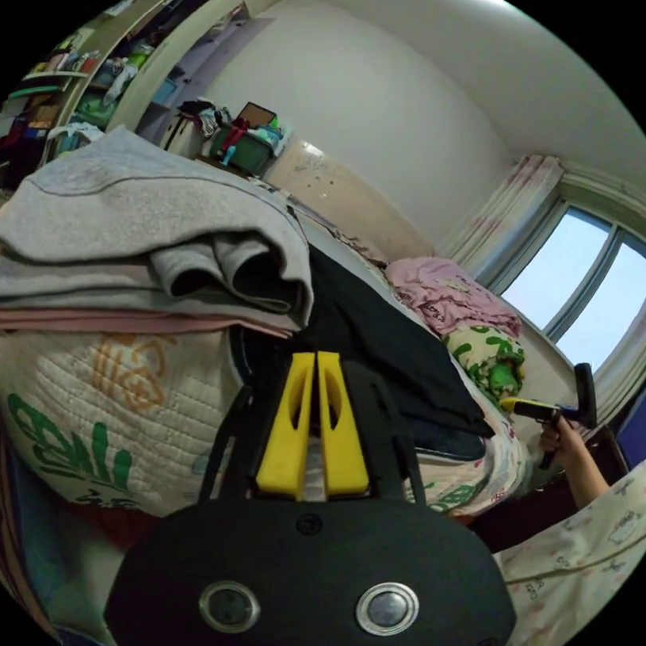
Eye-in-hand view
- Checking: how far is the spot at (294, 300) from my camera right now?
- 0.24 m
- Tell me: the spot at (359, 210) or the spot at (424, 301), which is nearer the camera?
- The spot at (424, 301)
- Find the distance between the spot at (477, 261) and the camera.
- 2.68 m
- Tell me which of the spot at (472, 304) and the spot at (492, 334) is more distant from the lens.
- The spot at (472, 304)
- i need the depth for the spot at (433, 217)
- 3.39 m
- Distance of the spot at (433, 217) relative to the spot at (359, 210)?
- 1.34 m
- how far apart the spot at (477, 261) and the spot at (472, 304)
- 1.48 m
